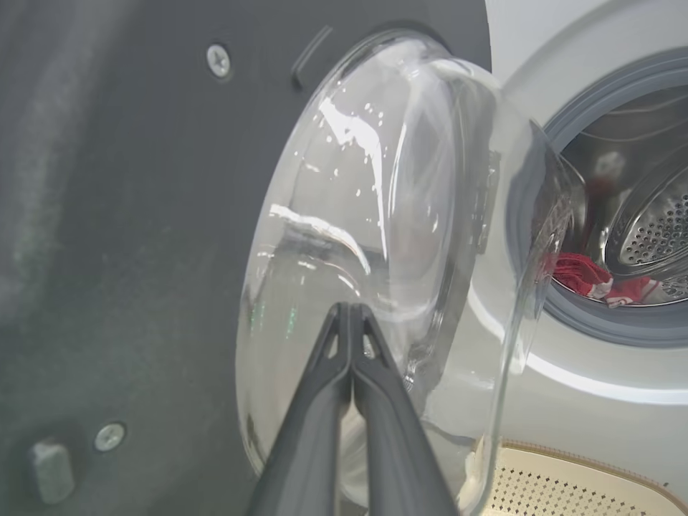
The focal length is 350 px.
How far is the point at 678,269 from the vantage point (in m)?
0.586

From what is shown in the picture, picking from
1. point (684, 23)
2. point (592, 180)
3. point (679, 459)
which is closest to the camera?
point (684, 23)

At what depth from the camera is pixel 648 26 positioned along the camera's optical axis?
0.976 ft

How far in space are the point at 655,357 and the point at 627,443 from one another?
12.9 centimetres

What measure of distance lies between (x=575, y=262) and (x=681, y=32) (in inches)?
10.98

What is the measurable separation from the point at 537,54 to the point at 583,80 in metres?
0.051

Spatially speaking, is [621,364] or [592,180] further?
[592,180]

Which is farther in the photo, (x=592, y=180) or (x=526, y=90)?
(x=592, y=180)

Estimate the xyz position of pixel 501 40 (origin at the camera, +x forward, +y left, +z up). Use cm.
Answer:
(33.6, -15.1, 20.8)

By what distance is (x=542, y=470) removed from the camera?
43.0 cm

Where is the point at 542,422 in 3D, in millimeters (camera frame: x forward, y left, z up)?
(462, -275, -228)

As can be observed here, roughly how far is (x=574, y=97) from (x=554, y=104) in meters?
0.018

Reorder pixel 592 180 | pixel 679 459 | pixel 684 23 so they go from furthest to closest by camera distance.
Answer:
pixel 592 180 > pixel 679 459 > pixel 684 23

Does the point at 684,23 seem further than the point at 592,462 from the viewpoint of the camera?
No

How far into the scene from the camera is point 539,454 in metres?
0.427

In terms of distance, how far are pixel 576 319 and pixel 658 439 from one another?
190 mm

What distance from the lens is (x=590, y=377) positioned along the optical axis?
0.424 m

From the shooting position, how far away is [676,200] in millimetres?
563

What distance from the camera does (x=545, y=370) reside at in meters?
0.435

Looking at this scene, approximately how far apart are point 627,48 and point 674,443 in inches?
17.94

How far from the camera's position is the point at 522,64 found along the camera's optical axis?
0.339 metres

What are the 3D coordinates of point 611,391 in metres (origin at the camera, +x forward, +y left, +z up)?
(0.411, -0.332, -0.165)

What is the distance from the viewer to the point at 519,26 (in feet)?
1.074
